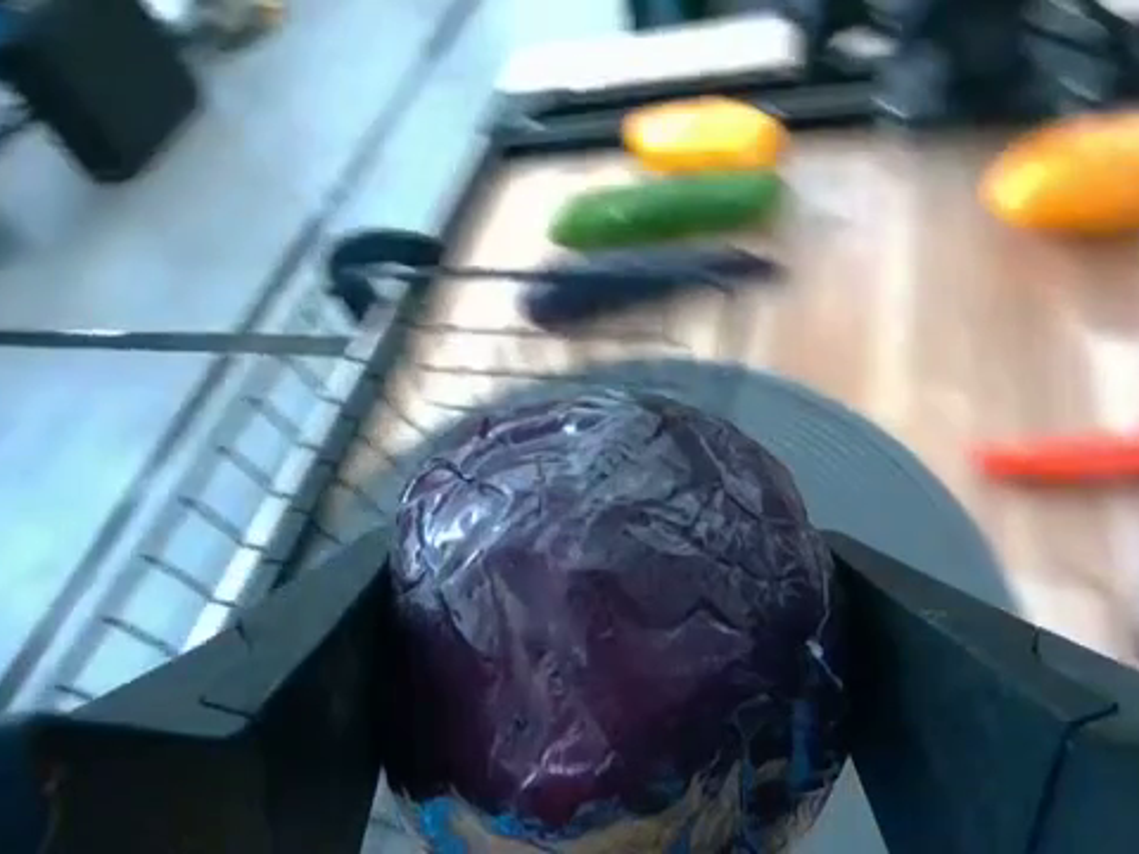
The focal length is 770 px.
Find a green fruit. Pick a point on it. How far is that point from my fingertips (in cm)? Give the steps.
Where the fingertips would meet: pixel (625, 568), depth ≈ 11.0 cm
Green fruit: pixel (686, 205), depth ≈ 51.1 cm
Forward = object depth − fingertip depth = 51.1 − 11.0 = 40.1 cm
Right of the fingertips ≈ 7.9 cm
Down from the fingertips ≈ -17.1 cm
Distance = √(forward² + right² + down²) = √(40.1² + 7.9² + (-17.1)²) = 44.3 cm
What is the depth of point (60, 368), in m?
2.327
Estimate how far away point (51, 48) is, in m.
2.668
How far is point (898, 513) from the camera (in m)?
0.365
